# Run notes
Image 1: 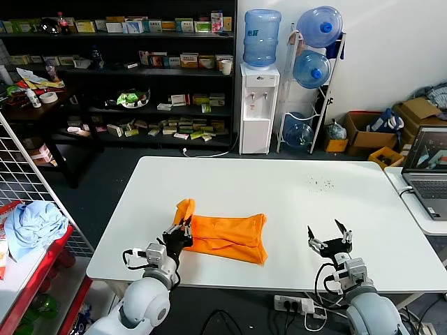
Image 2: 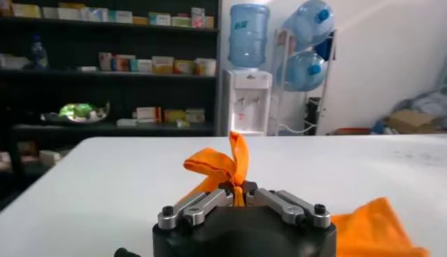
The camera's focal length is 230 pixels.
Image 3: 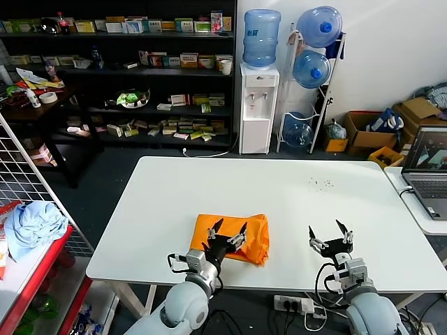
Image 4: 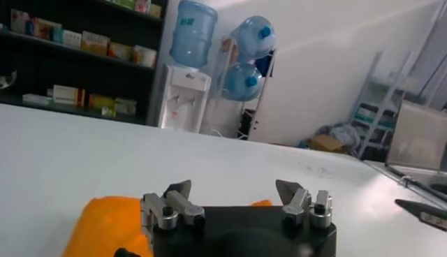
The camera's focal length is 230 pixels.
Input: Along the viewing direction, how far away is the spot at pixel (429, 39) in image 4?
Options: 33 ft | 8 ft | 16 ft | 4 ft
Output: 8 ft
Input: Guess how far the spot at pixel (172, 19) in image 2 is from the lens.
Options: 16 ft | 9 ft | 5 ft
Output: 5 ft
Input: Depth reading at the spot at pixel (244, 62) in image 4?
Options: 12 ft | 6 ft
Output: 6 ft
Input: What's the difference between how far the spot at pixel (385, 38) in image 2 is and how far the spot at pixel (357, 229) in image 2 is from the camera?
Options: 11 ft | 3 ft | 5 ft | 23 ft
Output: 5 ft
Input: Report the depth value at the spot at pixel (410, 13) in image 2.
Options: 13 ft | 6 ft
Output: 6 ft
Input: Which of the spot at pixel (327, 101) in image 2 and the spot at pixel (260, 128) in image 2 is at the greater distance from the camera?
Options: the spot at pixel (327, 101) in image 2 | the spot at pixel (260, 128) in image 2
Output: the spot at pixel (327, 101) in image 2
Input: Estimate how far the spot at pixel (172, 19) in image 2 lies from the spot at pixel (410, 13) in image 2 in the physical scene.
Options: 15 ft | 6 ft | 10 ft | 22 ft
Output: 6 ft
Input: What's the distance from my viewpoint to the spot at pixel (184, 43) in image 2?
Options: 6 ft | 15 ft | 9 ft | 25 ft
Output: 6 ft
